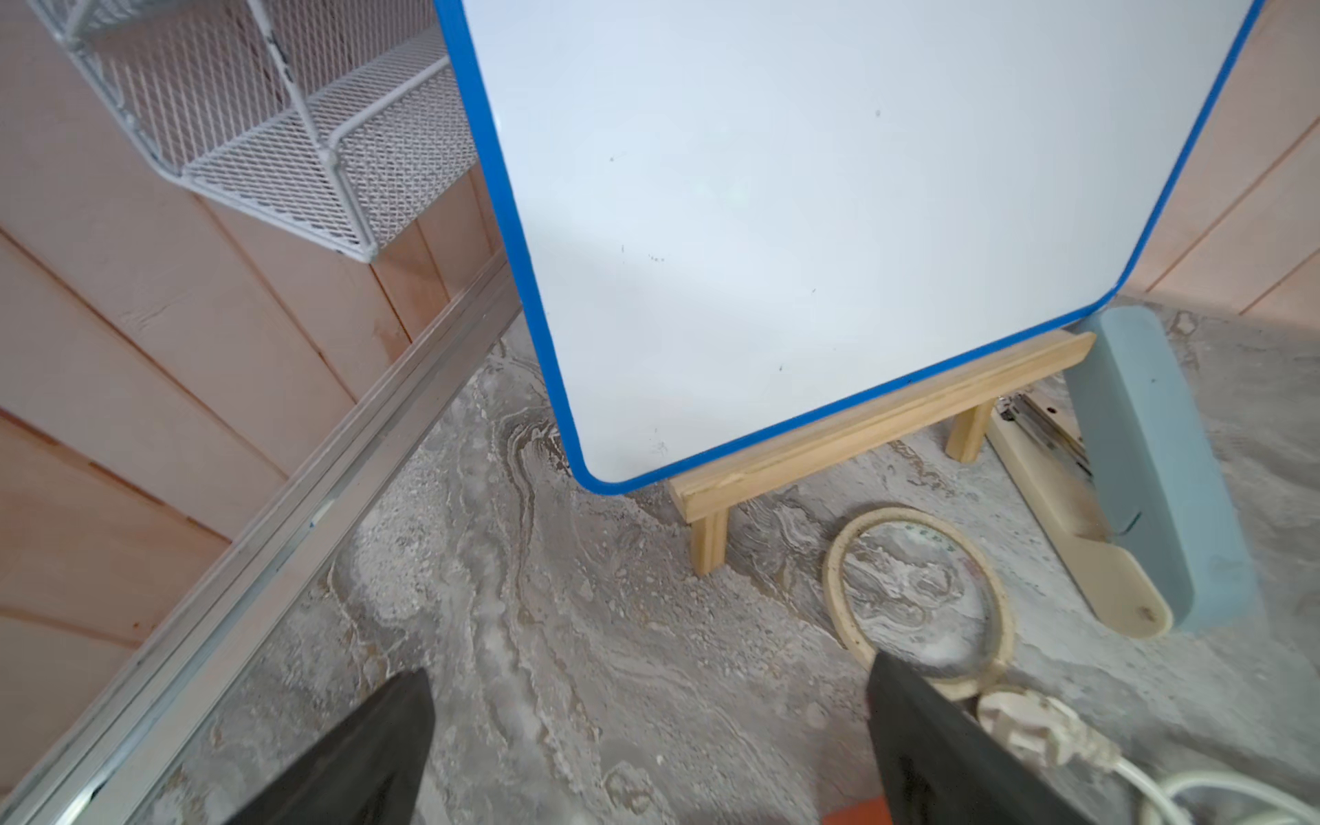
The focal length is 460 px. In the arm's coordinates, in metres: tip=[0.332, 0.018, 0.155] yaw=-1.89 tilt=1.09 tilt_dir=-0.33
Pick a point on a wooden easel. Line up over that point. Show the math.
Wooden easel: pixel (885, 421)
Spot straight below the gripper: (644, 735)
Gap right in the image ≈ 0.107 m
Gap up in the image ≈ 0.105 m
Image right, in the arm's axes = (cos(yaw), sin(yaw)) = (cos(-1.89), sin(-1.89)) = (-0.314, -0.949)
Image up, in the arm's axes = (-sin(yaw), cos(yaw)) = (0.949, -0.314)
Move = gap right * image right + gap up * image up = 0.107 * (-0.314, -0.949) + 0.105 * (0.949, -0.314) = (0.066, -0.135) m
New position = tip + move = (0.332, 0.018) + (0.066, -0.135) = (0.398, -0.117) m
Length of the move = sqrt(0.066^2 + (-0.135)^2) = 0.150 m
Lined up to begin with (within 0.02 m)? 0.150 >= 0.02, so no
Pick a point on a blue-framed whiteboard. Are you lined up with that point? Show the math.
Blue-framed whiteboard: pixel (820, 214)
Spot straight below the gripper: (644, 735)
Gap right in the image ≈ 0.060 m
Gap up in the image ≈ 0.133 m
Image right, in the arm's axes = (cos(yaw), sin(yaw)) = (cos(-1.89), sin(-1.89)) = (-0.314, -0.949)
Image up, in the arm's axes = (-sin(yaw), cos(yaw)) = (0.949, -0.314)
Move = gap right * image right + gap up * image up = 0.060 * (-0.314, -0.949) + 0.133 * (0.949, -0.314) = (0.107, -0.099) m
New position = tip + move = (0.332, 0.018) + (0.107, -0.099) = (0.439, -0.081) m
Length of the move = sqrt(0.107^2 + (-0.099)^2) = 0.146 m
Lined up (within 0.02 m)? 0.146 >= 0.02, so no
